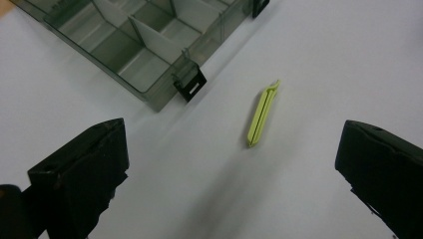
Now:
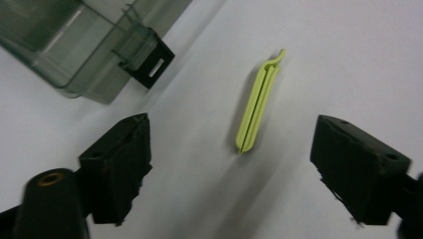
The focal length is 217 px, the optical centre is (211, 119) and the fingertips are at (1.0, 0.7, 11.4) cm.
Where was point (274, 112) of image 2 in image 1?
[274, 121]
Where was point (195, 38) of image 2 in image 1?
[220, 71]
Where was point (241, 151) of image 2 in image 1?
[251, 144]
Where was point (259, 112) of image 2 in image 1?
[263, 118]
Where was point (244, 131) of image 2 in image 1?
[253, 130]
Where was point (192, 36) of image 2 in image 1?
[218, 70]
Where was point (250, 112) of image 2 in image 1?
[257, 118]
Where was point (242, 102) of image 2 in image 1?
[252, 113]
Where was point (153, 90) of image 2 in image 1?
[189, 103]
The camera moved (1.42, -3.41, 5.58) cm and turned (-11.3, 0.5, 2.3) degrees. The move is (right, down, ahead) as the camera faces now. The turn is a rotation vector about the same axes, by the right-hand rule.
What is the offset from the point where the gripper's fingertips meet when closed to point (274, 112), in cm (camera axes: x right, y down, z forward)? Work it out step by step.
In image 1: (274, 121)
Lens distortion: small
With the camera's turn undone = (274, 121) rotated by (11.3, -0.5, -2.3) degrees = (272, 75)
Shift in y = 75 - 112 = -37 px
Pixels from centre = 75 - 119 = -44 px
Depth = (focal length * move down - pixels from centre * move ahead) / shift = (217 * (-3.41) - (-44) * 5.58) / (-37) = (-739.97 - (-245.52)) / (-37) = -494.45 / (-37) = 13.4 cm
Right of the camera = (x - centre x) * depth / focal length = (274 - 211) * 13.4 / 217 = 3.9 cm
Down from the camera = (y - centre y) * depth / focal length = (112 - 119) * 13.4 / 217 = -0.4 cm
Offset = (right, down, depth) - fingertips = (3.9, -0.4, 13.4) - (1.0, 0.7, 11.4) = (2.9, -1.1, 2.0) cm
Between the fingers? no
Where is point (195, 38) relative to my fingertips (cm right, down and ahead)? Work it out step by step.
In image 1: (220, 71)
Lens distortion: small
With the camera's turn undone = (220, 71) rotated by (11.3, -0.5, -2.3) degrees = (216, 23)
Shift in x = 216 - 195 = 21 px
Pixels from centre = 216 - 211 = 5 px
Depth = (focal length * move right - pixels from centre * move ahead) / shift = (217 * 1.42 - 5 * 5.58) / 21 = (308.14 - 27.9) / 21 = 280.24 / 21 = 13.3 cm
Right of the camera = (x - centre x) * depth / focal length = (195 - 211) * 13.3 / 217 = -1.0 cm
Down from the camera = (y - centre y) * depth / focal length = (38 - 119) * 13.3 / 217 = -5.0 cm
Offset = (right, down, depth) - fingertips = (-1.0, -5.0, 13.3) - (1.0, 0.7, 11.4) = (-2.0, -5.7, 1.9) cm
Between the fingers? no
